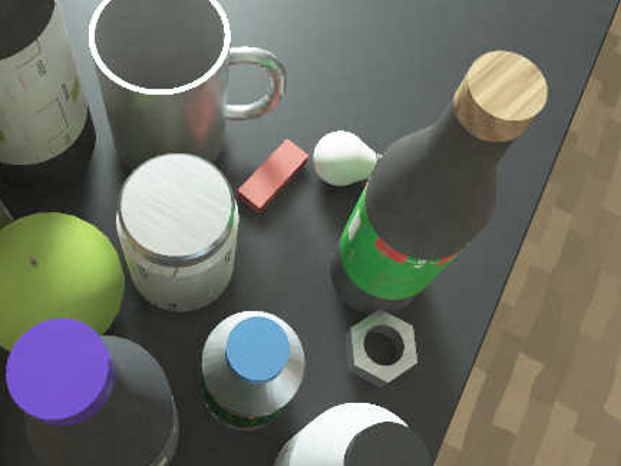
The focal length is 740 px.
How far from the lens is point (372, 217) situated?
36.9 centimetres

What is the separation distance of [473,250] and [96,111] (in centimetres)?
27.6

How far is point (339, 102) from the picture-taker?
0.530 metres

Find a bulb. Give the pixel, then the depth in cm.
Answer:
(343, 159), 47.6 cm

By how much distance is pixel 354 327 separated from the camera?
45.3cm

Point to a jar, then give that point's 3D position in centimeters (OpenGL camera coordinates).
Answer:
[178, 231], at (-6.8, 0.1, -37.4)

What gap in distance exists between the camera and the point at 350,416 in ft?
1.034

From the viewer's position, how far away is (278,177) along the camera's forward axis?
1.613ft

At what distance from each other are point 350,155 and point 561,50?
212mm

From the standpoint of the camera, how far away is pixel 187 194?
1.252 ft

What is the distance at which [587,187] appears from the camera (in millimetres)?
1264

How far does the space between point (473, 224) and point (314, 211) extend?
0.169m

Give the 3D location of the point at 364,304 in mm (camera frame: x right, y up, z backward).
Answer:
(34, -44, -461)

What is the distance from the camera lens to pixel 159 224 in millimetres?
374

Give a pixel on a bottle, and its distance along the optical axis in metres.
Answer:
(251, 369), 0.343 metres

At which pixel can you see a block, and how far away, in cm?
(273, 175), 49.1 cm

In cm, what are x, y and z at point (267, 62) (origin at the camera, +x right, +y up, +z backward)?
(-2.5, 10.0, -42.5)
